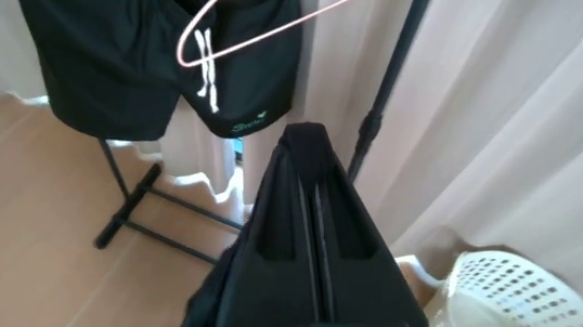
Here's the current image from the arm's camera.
Measure the straight-line distance from pixel column 465, row 97 to pixel column 566, row 277. Give it in millimetres. Just the number. 682
distance camera pixel column 566, row 277
Give it in millimetres. Just the number. 1043
How far back is pixel column 495, row 237 relative to pixel column 465, row 97, as seen by the camera, in millimetres? Just the number. 241
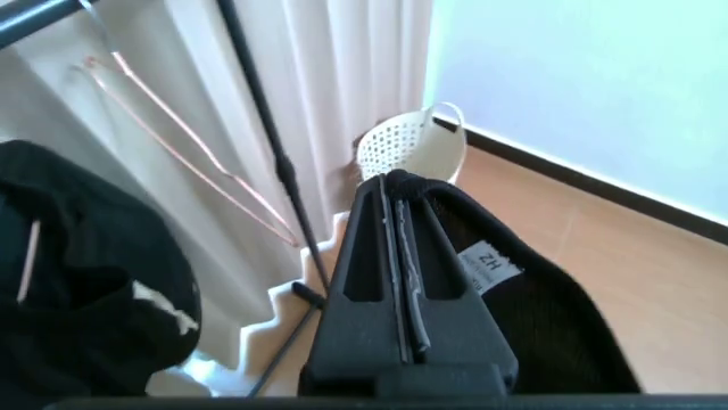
Measure the straight-line distance from pixel column 238, row 196 to pixel column 416, row 125. Give it in millimetres. Just the number. 822
distance camera pixel column 156, row 179
Give it in millimetres. Just the number. 697
